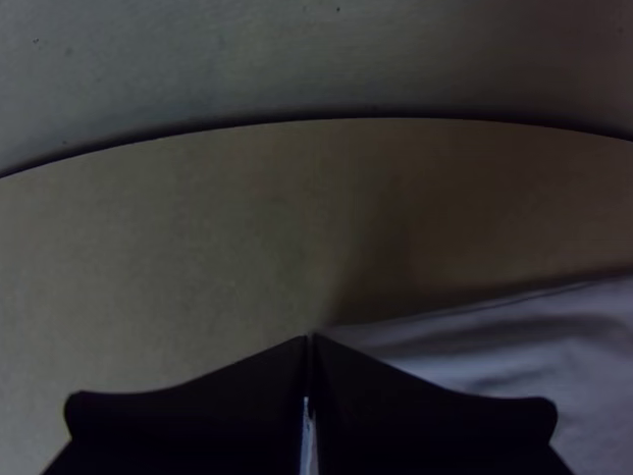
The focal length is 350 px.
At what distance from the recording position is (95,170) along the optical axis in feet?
0.533

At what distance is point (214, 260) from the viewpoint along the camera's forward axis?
14.5 centimetres

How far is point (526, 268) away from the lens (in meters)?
0.143

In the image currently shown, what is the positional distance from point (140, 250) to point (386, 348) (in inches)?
4.57

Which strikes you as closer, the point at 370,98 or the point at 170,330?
the point at 170,330

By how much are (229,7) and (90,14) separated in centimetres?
6.0

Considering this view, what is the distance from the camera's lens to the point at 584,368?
0.127 meters

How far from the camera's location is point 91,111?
0.525 ft

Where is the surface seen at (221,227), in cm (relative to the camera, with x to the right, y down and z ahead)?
(-4.1, -0.4, 14.9)

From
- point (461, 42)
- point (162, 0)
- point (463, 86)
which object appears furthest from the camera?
point (463, 86)

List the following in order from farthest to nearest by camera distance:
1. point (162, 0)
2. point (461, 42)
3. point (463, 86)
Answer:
point (463, 86) → point (461, 42) → point (162, 0)

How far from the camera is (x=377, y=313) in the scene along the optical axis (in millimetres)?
137

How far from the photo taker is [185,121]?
183mm

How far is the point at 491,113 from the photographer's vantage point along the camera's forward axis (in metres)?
0.179

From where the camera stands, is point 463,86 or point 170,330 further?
point 463,86

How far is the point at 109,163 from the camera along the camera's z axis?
6.42 inches

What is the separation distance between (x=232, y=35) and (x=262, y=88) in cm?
3.7

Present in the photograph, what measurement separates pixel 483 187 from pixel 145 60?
17.1 centimetres

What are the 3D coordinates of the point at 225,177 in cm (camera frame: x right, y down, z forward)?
(-4.1, -2.7, 15.6)

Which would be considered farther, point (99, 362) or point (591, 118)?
point (591, 118)

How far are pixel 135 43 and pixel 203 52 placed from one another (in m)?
0.032

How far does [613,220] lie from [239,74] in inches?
8.47

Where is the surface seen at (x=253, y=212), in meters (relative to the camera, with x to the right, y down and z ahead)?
(-0.027, -0.011, 0.150)
